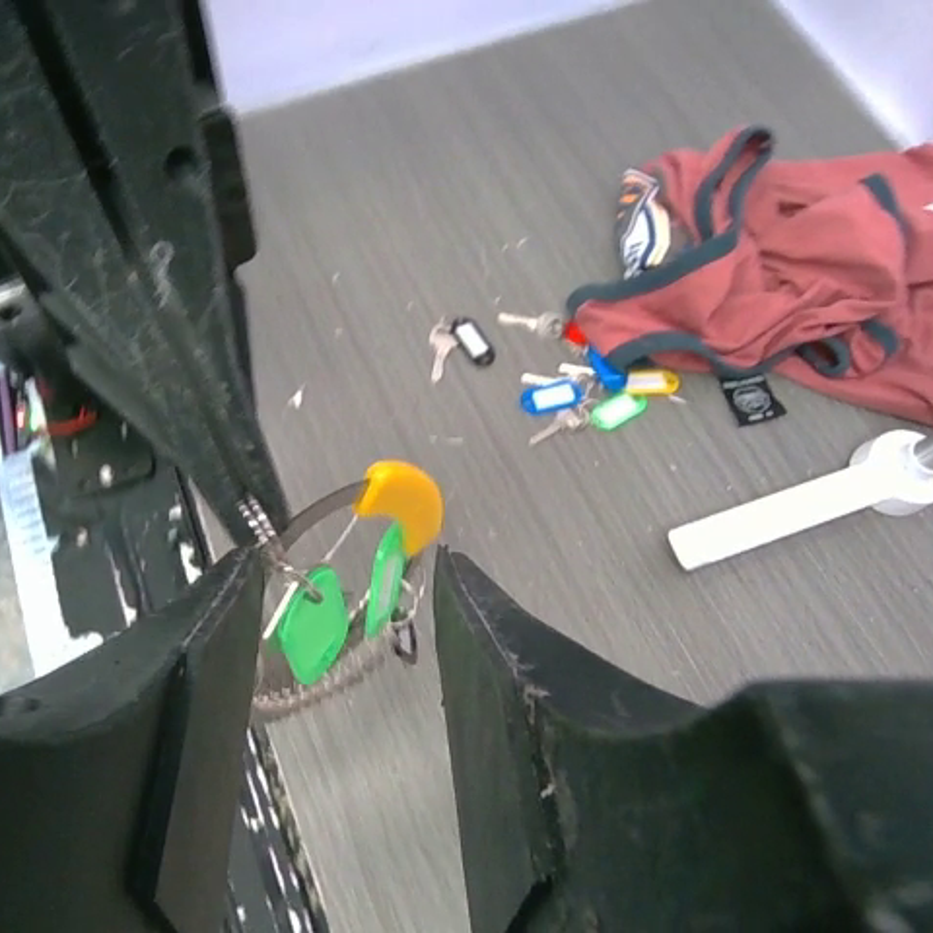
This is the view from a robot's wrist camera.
Approach-axis distance from fingertips to the curved yellow-orange tag seen at (399, 494), please. Round it. Write numbers in words.
=> five centimetres
The curved yellow-orange tag seen at (399, 494) right of the gripper? Yes or no?
=> yes
From where this photo was taken, how far away is the green-tagged key seen at (313, 630)? Round it. Write numbers in words.
=> twenty centimetres
Give the horizontal offset in the image from the fingertips to the green-tagged key seen at (313, 630). Round it. Write numbers in words.
=> left one centimetre
